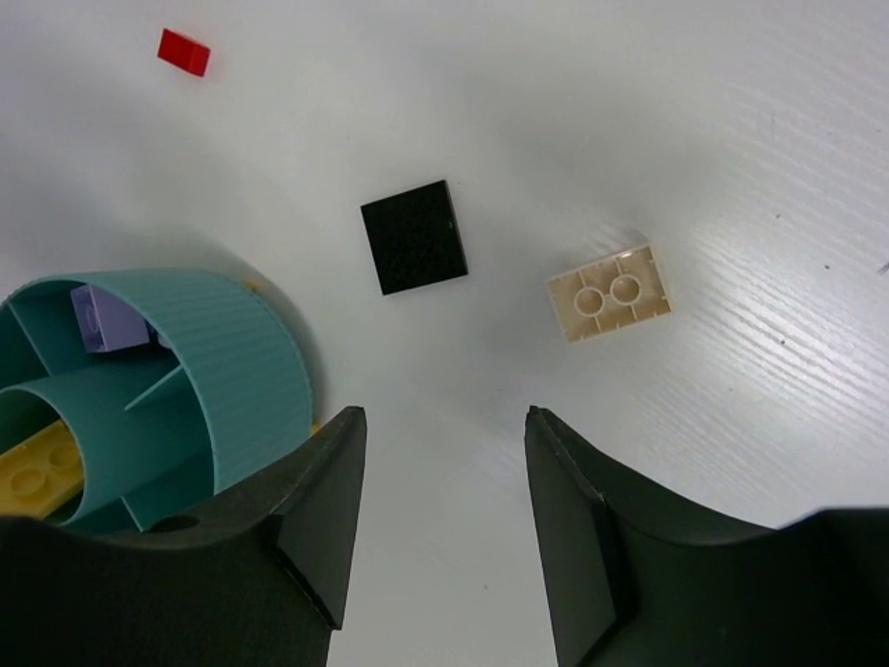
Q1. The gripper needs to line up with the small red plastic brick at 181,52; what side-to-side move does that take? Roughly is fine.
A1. 14 centimeters left to line up with the small red plastic brick at 181,52.

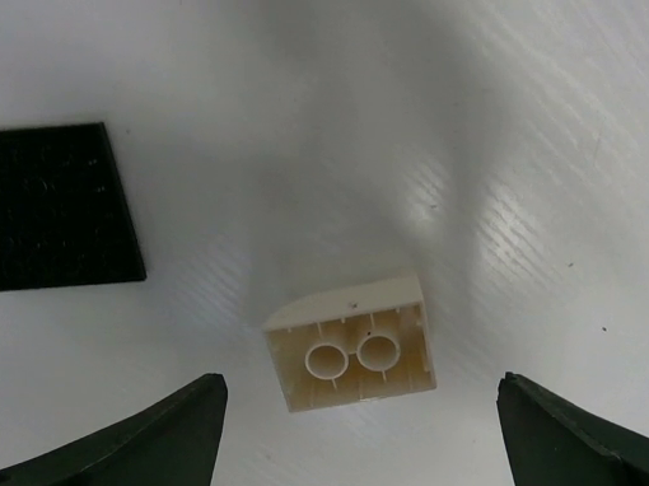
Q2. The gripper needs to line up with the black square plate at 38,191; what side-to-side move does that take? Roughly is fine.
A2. 9 centimeters left to line up with the black square plate at 38,191.

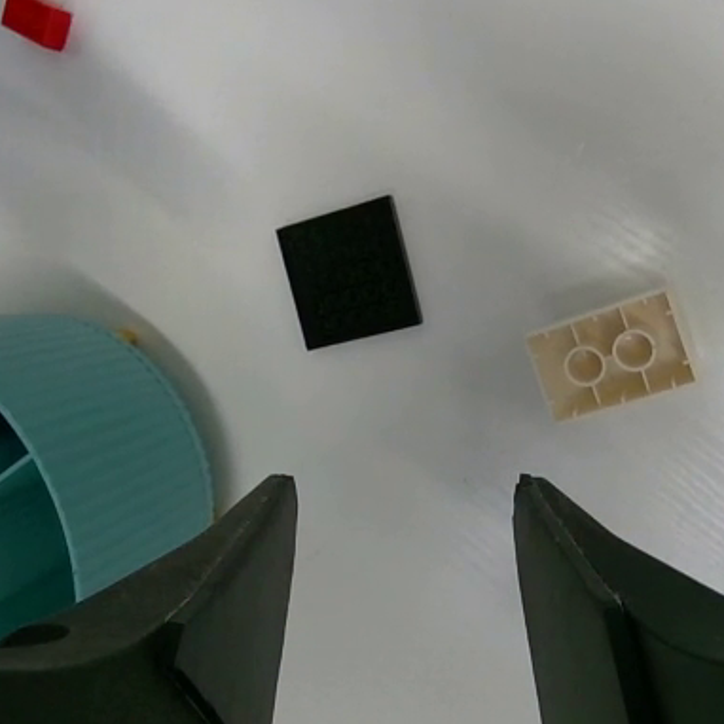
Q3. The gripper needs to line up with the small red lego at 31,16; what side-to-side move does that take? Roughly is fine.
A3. 15 centimeters left to line up with the small red lego at 31,16.

